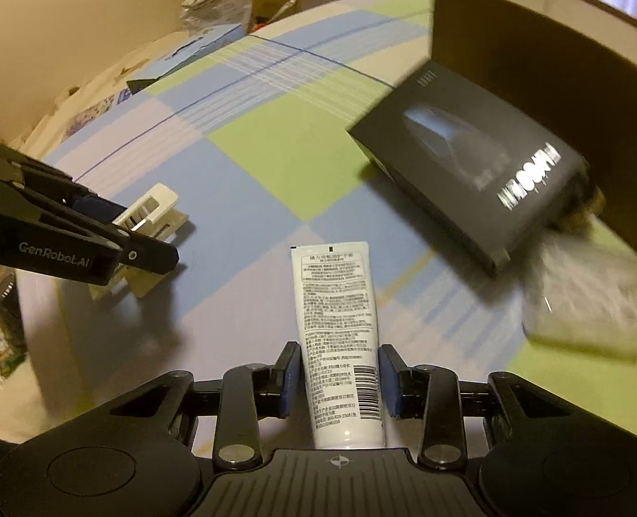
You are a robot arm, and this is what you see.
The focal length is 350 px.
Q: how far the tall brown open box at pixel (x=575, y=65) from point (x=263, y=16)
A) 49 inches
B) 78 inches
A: A)
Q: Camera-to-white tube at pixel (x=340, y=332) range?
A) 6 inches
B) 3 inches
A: A)
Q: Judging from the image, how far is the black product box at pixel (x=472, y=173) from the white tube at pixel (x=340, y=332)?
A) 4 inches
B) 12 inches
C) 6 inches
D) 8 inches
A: A)
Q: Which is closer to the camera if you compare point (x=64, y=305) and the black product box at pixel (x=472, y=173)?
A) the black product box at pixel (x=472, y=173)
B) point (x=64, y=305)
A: A)
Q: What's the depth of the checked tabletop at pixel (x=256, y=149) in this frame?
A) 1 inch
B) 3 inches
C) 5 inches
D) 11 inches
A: D)
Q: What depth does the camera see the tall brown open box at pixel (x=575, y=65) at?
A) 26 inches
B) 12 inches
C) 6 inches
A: C)
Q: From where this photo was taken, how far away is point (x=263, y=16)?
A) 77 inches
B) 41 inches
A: B)
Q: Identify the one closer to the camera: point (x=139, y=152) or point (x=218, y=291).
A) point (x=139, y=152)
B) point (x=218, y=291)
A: B)
